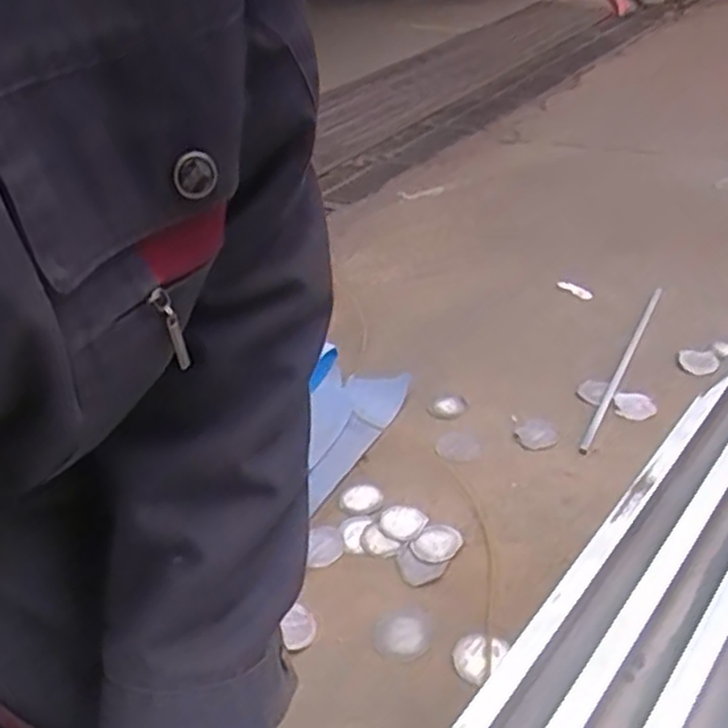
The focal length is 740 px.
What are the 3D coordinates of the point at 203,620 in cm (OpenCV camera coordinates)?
(-8.0, 12.8, 37.0)

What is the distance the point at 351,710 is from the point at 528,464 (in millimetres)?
731

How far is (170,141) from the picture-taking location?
24.2 cm

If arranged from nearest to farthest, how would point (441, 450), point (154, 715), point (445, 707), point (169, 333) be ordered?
point (169, 333), point (154, 715), point (445, 707), point (441, 450)

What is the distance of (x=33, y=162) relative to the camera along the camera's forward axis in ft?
0.690

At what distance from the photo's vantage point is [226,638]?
1.231 ft

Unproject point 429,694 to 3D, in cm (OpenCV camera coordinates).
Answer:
(11.6, 58.7, 131.9)

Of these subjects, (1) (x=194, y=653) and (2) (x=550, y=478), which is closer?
(1) (x=194, y=653)

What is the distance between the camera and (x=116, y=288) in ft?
0.801

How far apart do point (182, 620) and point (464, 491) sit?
1.374m

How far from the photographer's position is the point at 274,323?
0.375 metres

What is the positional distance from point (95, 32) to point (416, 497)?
152.3cm

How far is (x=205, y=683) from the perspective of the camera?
36.7 cm

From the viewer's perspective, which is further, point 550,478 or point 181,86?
point 550,478

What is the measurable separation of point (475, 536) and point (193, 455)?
1.302 m

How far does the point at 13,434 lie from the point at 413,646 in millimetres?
1268

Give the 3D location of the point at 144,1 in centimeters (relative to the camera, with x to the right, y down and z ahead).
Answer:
(-6.6, -10.9, 22.3)

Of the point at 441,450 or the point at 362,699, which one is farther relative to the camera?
the point at 441,450

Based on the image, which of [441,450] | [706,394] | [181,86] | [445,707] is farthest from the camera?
[441,450]

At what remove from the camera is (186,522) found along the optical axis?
0.365 meters

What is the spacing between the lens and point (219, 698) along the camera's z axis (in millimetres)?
371

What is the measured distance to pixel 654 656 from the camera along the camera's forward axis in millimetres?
589

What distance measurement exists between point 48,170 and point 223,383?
168mm
